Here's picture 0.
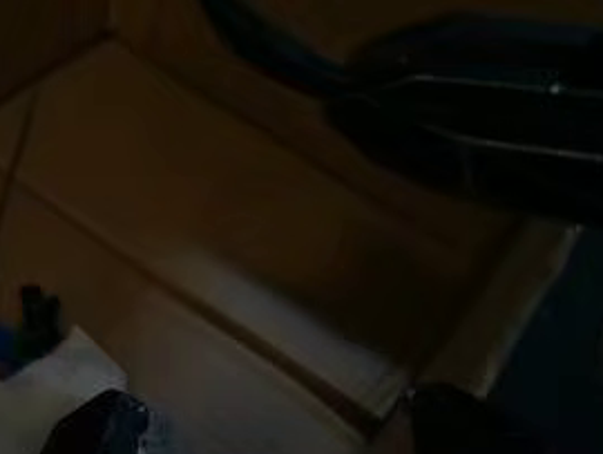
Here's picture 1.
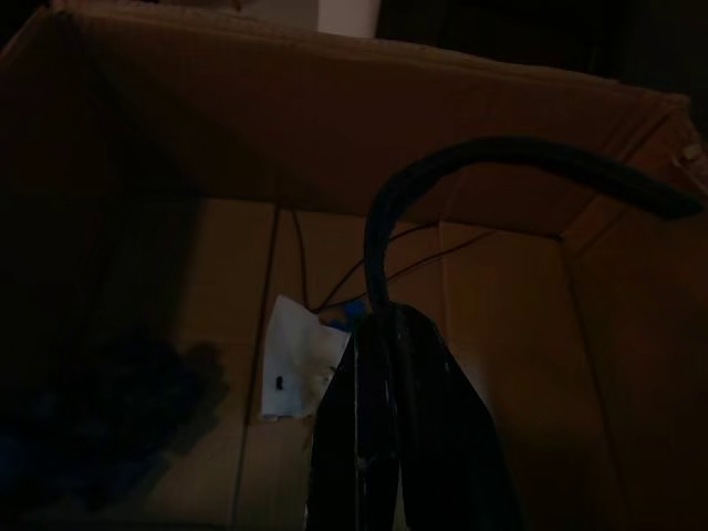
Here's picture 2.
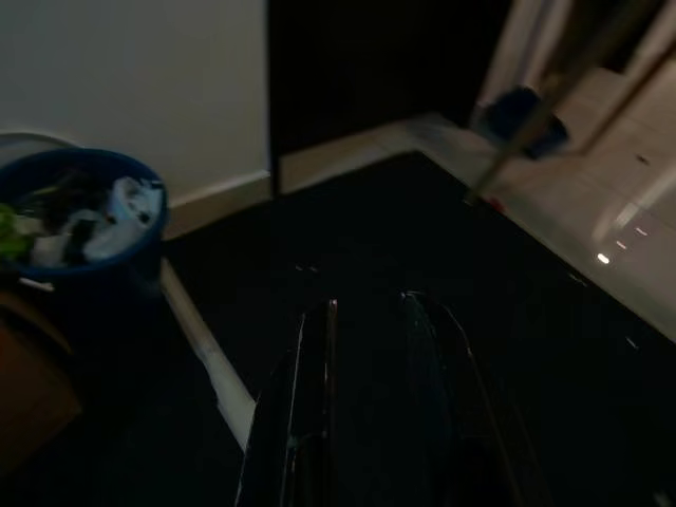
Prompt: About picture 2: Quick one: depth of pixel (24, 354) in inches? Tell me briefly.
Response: Approximately 23.6 inches.

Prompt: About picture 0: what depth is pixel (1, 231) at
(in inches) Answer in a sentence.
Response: It's 16.9 inches away.

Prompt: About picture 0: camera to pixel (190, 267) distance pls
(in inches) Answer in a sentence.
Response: Pixel (190, 267) sits about 17.5 inches away.

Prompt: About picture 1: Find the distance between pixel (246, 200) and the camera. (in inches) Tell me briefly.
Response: 16.4 inches, roughly.

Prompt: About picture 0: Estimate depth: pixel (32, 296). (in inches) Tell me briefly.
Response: Somewhere near 16.0 inches.

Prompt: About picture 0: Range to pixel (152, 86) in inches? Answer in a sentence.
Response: I'd say 20.3 inches.

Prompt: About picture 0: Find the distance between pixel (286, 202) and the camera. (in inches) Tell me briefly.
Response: About 19.1 inches from the camera.

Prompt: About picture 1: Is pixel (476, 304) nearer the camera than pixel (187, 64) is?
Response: Nope.

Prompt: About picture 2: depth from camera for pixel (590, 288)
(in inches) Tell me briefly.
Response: Approximately 43.0 inches.

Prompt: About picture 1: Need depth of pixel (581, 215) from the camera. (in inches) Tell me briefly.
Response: 16.0 inches or so.

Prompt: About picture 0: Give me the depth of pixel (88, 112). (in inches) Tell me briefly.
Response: Roughly 19.3 inches.

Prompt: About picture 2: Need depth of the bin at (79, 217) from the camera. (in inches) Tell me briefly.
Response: 29.0 inches from the camera.

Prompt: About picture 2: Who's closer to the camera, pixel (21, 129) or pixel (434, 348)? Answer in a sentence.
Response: Pixel (434, 348) is closest.

